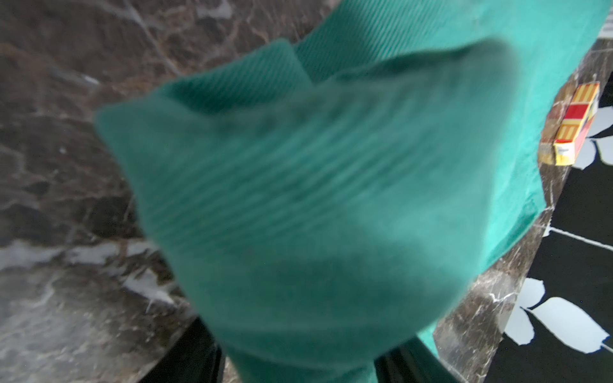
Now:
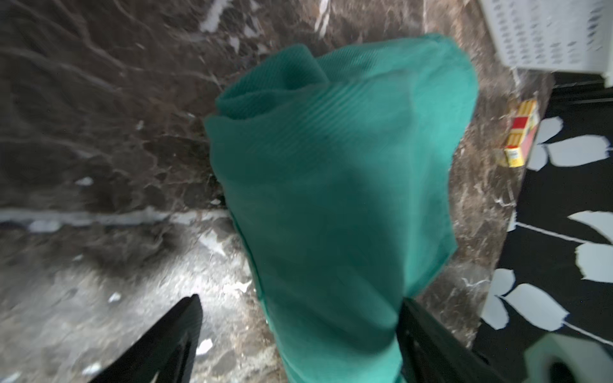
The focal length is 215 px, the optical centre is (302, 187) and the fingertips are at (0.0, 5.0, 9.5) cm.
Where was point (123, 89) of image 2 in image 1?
out of view
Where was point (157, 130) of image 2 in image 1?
[18, 104]
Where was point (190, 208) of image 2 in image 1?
[103, 238]
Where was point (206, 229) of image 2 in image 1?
[137, 268]
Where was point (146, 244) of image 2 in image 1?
[20, 302]
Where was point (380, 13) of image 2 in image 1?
out of view
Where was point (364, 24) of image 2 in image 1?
out of view
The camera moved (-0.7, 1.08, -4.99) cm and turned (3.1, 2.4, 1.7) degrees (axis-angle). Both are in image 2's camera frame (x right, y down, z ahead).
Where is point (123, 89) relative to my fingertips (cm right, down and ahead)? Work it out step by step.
Match in image 1: out of view, so can't triangulate
Depth ≈ 9.5 cm
Right of the camera ≈ -7.9 cm
Down from the camera ≈ -4.1 cm
Offset = (right, down, depth) − fingertips = (-7.9, -4.1, 9.5) − (0.0, 5.0, 9.5) = (-7.9, -9.1, 0.0) cm
Is that point where the fingertips would close? no
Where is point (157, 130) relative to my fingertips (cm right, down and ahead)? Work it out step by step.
Match in image 1: (18, 104)
Lens distortion: small
Corrected for the turn = (18, 104) rotated by (-3.1, -2.4, -1.7) degrees = (-5, 122)
Shift in x = -5 − 157 = -162 px
Pixels from centre = -5 − 302 = -307 px
Depth = (focal length × move right − pixels from centre × move ahead) ÷ shift = (215 × (-0.7) − (-307) × (-4.99)) ÷ (-162) = (-150.5 − 1531.93) ÷ (-162) = -1682.43 ÷ (-162) = 10.4 cm
Right of the camera ≈ -7.0 cm
Down from the camera ≈ -2.6 cm
Offset = (right, down, depth) − fingertips = (-7.0, -2.6, 10.4) − (0.0, 5.0, 9.5) = (-7.0, -7.6, 0.9) cm
Is that point where the fingertips would close? no
